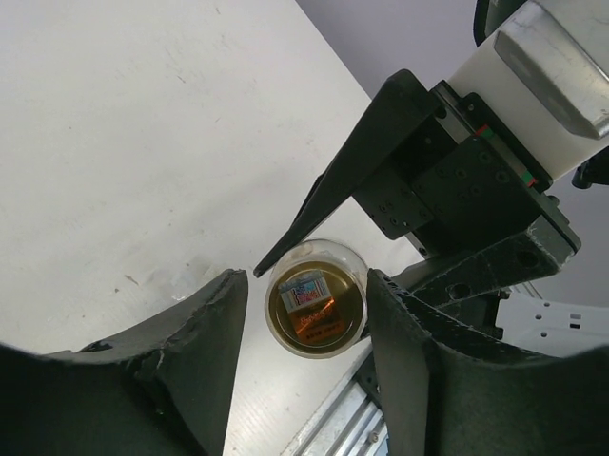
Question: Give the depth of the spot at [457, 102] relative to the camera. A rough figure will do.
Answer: 6in

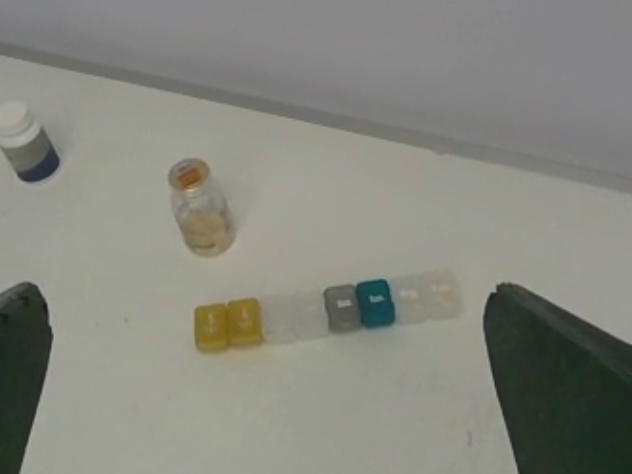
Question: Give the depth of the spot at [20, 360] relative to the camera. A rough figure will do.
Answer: 5in

